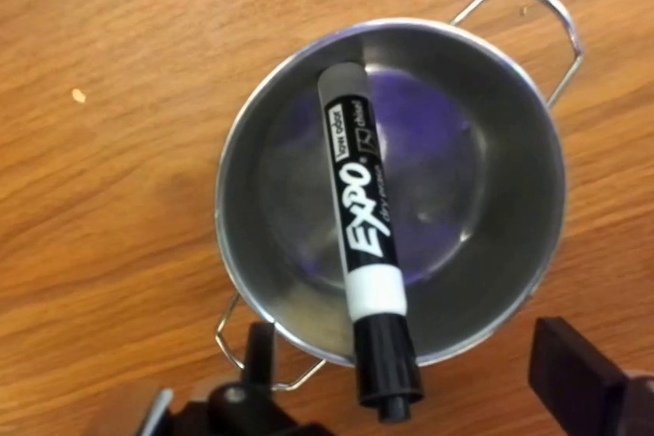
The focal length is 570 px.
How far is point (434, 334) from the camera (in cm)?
19.2
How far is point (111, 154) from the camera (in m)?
0.23
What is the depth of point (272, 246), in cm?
22.0
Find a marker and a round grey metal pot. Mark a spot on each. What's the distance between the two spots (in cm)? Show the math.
Marker: at (366, 210), depth ≈ 17.5 cm
Round grey metal pot: at (516, 188), depth ≈ 19.4 cm
Offset in the image plane ≈ 5.4 cm
Depth offset = 19.4 − 17.5 = 1.9 cm
Total distance = √(offset in the image plane² + depth offset²) = √(5.4² + 1.9²) = 5.7 cm
